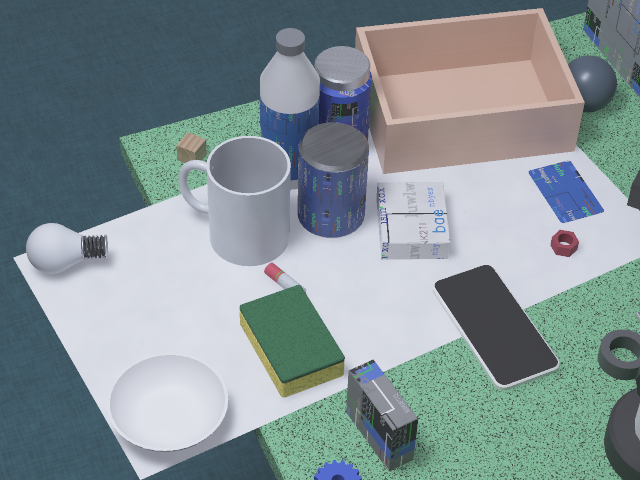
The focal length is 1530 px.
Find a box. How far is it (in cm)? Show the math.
Position in the image: (381, 415)
Edge pixels: (349, 370), (413, 458)
Apparent size = √((413 - 349)² + (458 - 370)²) = 109 px
Actual size ≈ 10.5 cm
Depth = focal length × actual size / apparent size = 1530 × 10.5 / 109 = 147.4 cm
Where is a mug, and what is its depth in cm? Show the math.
Position in the image: (245, 215)
Edge pixels: (218, 145), (279, 255)
Apparent size = √((279 - 218)² + (255 - 145)²) = 126 px
Actual size ≈ 13.6 cm
Depth = focal length × actual size / apparent size = 1530 × 13.6 / 126 = 165.1 cm
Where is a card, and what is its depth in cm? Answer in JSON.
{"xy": [566, 191], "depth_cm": 171.2}
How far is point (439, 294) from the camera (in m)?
1.596
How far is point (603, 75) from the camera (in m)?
1.755
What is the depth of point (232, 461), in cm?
236.8
